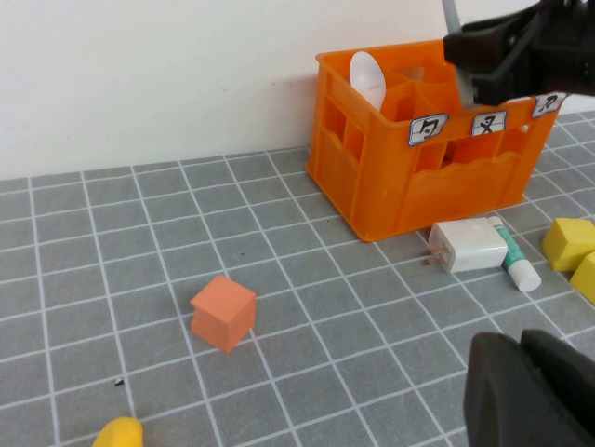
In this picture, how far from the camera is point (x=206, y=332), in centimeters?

42.6

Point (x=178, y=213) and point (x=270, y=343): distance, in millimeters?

176

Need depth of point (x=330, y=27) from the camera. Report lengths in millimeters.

572

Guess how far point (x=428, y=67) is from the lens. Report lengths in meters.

0.596

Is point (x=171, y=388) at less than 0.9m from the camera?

yep

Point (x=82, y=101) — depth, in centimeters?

53.8

